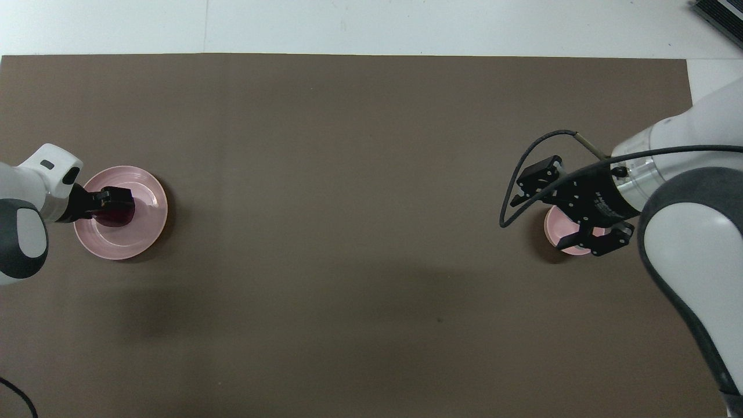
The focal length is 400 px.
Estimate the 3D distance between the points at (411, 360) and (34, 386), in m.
0.777
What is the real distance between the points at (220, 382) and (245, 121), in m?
0.563
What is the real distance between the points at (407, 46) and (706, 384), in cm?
98.2
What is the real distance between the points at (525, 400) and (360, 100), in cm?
74.0
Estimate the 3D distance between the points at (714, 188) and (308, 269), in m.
0.687
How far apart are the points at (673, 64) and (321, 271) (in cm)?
94.7
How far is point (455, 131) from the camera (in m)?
0.907
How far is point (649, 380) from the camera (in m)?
0.833
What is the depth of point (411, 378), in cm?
83.1
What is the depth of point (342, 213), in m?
0.879
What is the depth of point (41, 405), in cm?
81.2
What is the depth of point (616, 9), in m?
0.959
